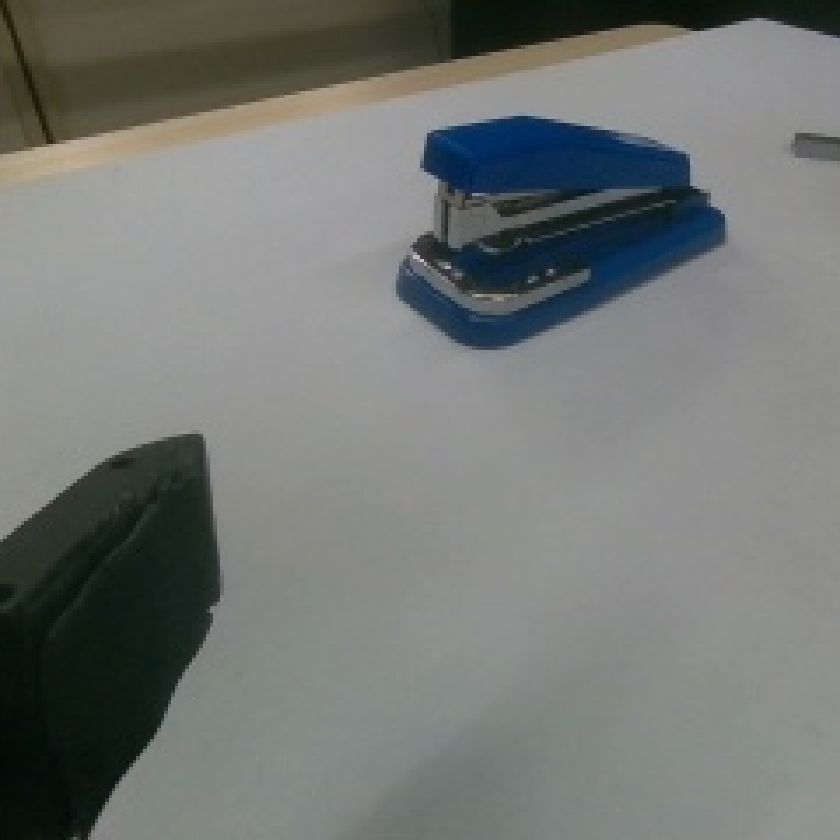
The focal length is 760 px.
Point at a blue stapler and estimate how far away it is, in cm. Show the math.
Pixel: (572, 211)
Edge pixels: (547, 327), (583, 127)
Size in the image = sqrt((583 - 547)**2 + (327 - 127)**2) = 203 px
True size ~ 6.8 cm
Depth = focal length * true size / size in the image = 760 * 6.8 / 203 = 25.5 cm
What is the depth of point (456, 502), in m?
0.195
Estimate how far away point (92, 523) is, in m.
0.070
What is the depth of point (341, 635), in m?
0.164
